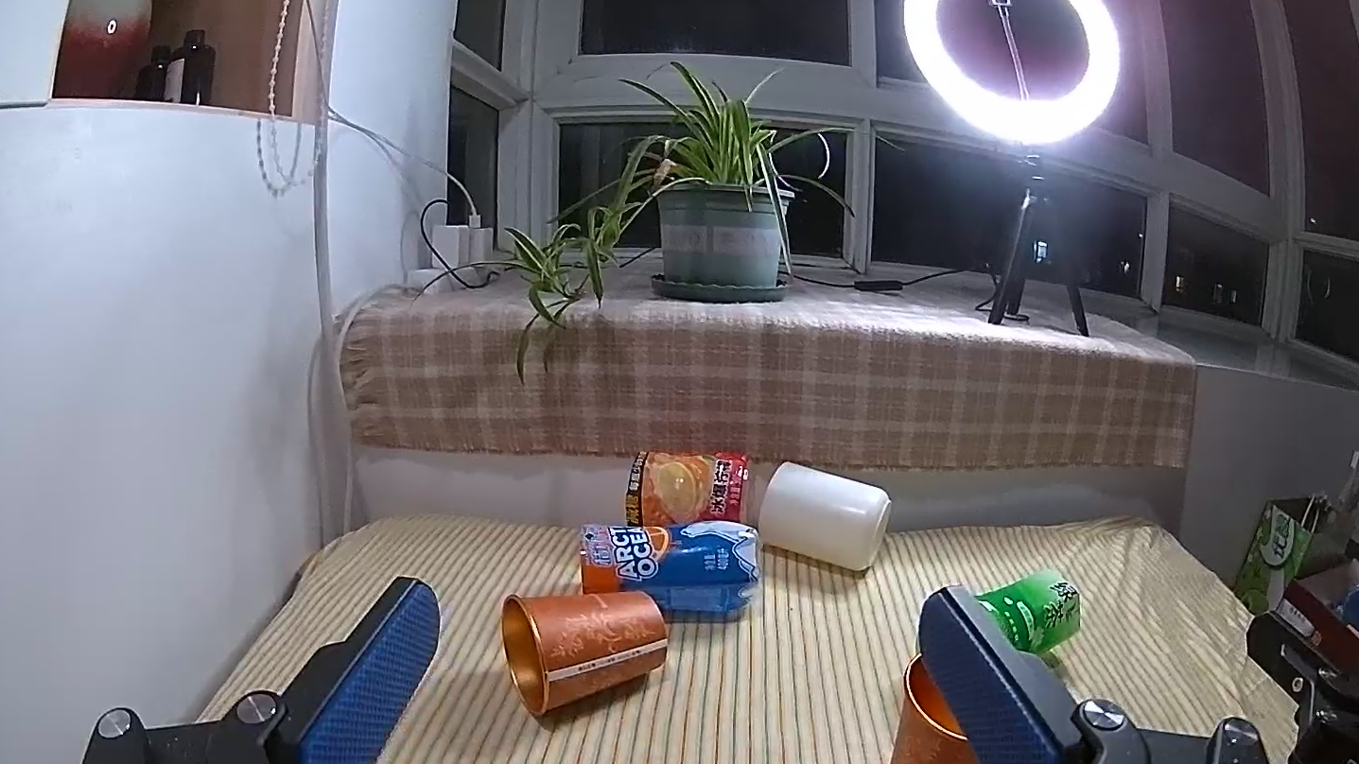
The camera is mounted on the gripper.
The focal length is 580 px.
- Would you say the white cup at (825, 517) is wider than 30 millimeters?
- Yes.
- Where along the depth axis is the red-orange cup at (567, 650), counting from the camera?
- 28.9 centimeters.
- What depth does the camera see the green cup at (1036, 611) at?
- 30.5 centimeters.
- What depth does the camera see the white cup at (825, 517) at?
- 44.4 centimeters.
